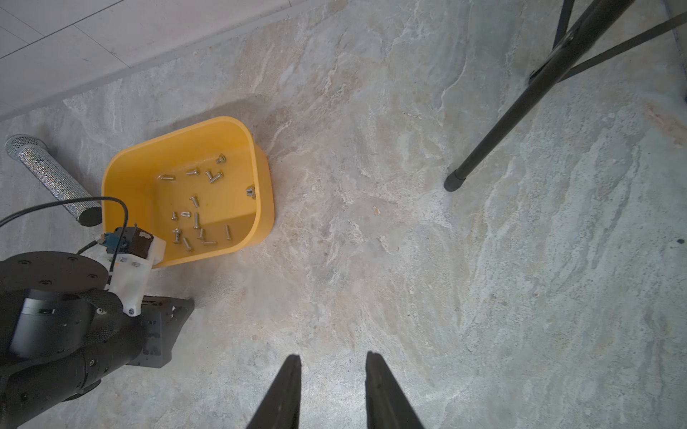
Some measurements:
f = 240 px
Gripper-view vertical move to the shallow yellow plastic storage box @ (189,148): Up
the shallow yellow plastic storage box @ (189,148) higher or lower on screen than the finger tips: Higher
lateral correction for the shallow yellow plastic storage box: Left 0.218m
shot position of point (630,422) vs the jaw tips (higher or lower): Lower
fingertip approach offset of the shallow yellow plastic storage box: 0.308m
